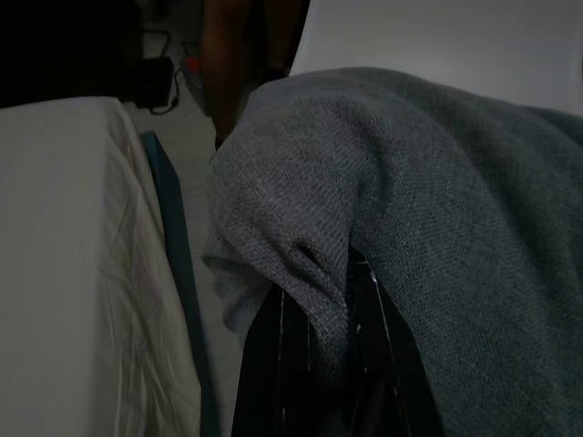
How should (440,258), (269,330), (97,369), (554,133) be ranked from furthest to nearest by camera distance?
1. (97,369)
2. (554,133)
3. (440,258)
4. (269,330)

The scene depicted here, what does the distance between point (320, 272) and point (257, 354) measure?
2.0 centimetres

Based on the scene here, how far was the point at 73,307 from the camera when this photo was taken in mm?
443

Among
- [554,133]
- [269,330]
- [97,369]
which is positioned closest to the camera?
[269,330]

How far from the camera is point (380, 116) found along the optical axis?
10.4cm

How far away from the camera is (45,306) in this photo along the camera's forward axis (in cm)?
44.3

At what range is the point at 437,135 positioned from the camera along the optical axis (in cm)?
11.8

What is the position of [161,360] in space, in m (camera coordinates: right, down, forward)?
(-0.191, 0.203, 0.532)

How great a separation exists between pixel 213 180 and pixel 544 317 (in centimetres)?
9.3

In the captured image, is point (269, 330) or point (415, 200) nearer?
point (269, 330)

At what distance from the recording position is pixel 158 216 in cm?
71.6

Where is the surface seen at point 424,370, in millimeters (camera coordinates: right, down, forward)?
(23, 27, 67)

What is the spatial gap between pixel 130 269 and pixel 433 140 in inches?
20.93

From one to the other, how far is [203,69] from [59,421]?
2.192 feet

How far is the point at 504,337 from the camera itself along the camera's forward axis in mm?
92

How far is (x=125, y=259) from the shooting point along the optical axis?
54.9 cm

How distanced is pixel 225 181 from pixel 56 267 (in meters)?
0.485

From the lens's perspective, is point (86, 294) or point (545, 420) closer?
point (545, 420)

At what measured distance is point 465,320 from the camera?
0.309ft

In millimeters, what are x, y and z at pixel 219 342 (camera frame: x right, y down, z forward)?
(-176, 284, 852)

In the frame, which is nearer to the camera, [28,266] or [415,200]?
[415,200]

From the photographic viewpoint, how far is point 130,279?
54.4 cm

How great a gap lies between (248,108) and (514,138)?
0.293ft
